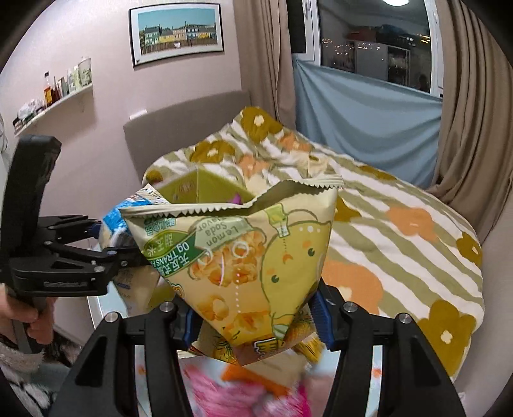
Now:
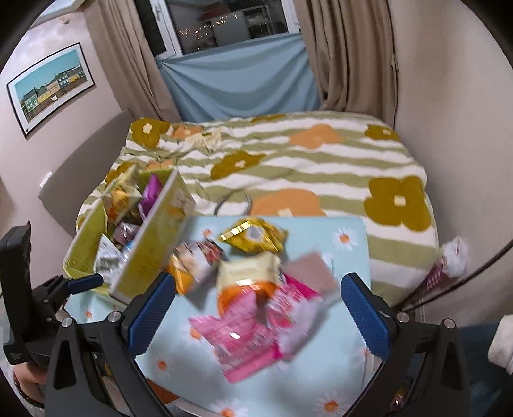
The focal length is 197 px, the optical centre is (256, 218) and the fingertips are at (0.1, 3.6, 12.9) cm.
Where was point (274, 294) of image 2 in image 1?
[278, 399]
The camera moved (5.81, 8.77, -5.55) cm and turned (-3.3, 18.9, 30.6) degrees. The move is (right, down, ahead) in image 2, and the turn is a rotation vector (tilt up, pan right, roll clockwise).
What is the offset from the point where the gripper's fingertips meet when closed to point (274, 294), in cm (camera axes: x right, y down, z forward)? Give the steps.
Match in image 1: (278, 399)
Lens distortion: too large to triangulate
Estimated depth ≈ 26.7 cm
Right of the camera ≈ 2.6 cm
Down from the camera ≈ 10.8 cm
From the fingertips = (right, down, depth) - fingertips = (2.6, 10.8, 26.7) - (0.1, 3.6, 12.9) = (2.5, 7.2, 13.8) cm
Would the fingertips close on that exact spot? no
